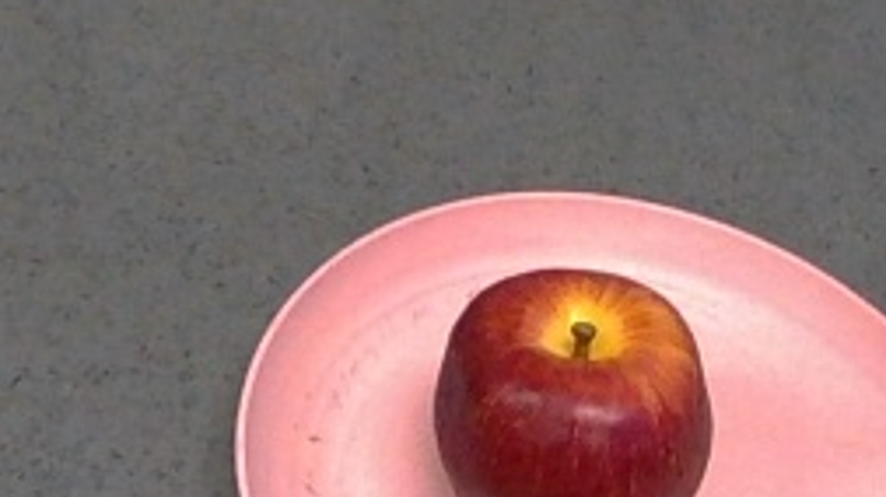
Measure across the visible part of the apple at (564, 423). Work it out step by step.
Physical size: about 7.2 cm
Edges: (435, 423), (709, 423)
Size in pixels = 709 - 435 = 274 px
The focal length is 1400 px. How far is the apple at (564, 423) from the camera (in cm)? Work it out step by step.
Distance from the camera = focal length * physical size / size in pixels = 1400 * 7.2 / 274 = 36.8 cm
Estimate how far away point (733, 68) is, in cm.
64.0
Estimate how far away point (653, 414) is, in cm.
35.9
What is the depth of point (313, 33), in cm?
64.6
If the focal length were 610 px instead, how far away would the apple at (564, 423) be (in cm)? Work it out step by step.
Distance from the camera = focal length * physical size / size in pixels = 610 * 7.2 / 274 = 16.0 cm
